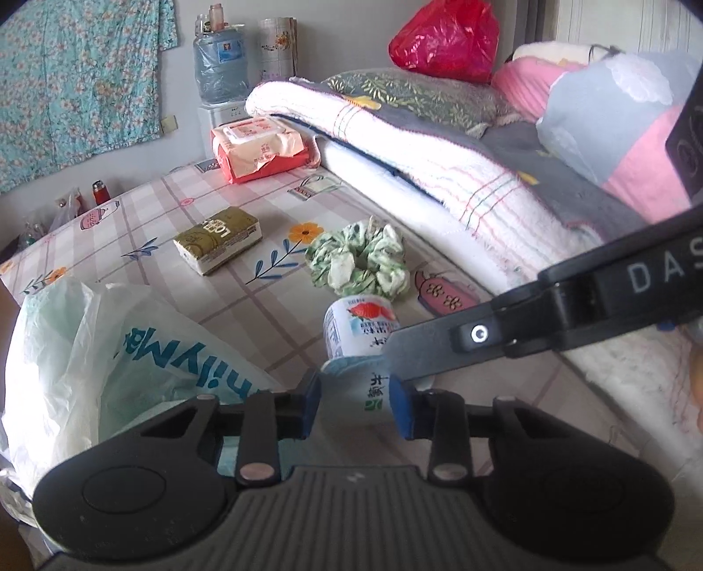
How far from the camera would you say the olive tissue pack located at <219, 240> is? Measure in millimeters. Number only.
283

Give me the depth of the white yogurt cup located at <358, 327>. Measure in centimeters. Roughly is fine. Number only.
17

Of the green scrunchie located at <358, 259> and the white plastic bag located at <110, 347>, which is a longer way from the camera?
green scrunchie

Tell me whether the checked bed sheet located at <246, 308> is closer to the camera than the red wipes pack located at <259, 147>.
yes

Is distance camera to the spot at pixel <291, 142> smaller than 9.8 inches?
no

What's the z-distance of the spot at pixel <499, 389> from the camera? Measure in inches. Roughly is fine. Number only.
8

